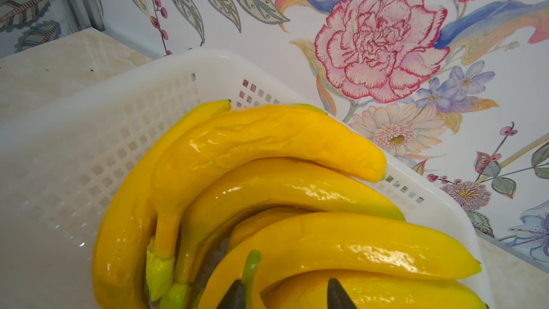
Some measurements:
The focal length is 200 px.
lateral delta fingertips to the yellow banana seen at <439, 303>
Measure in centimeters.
I need to move sideways to line up with the yellow banana seen at <439, 303>, and the move is 10.4 cm to the right.
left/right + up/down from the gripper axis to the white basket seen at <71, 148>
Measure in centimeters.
The sideways and vertical offset from the gripper's axis to the white basket seen at <71, 148> is 14.2 cm to the left and 4.3 cm up.
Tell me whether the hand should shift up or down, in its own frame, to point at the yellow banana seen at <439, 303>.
For pointing at the yellow banana seen at <439, 303>, the required vertical shift in the gripper's frame is down.
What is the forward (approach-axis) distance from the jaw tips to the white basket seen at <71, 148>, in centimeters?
The fingertips would come level with the white basket seen at <71, 148> after a forward move of 6.4 cm.
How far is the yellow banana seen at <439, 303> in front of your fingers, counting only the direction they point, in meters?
Projected onto the approach axis, the distance from the fingertips to the yellow banana seen at <439, 303> comes to 0.025 m.
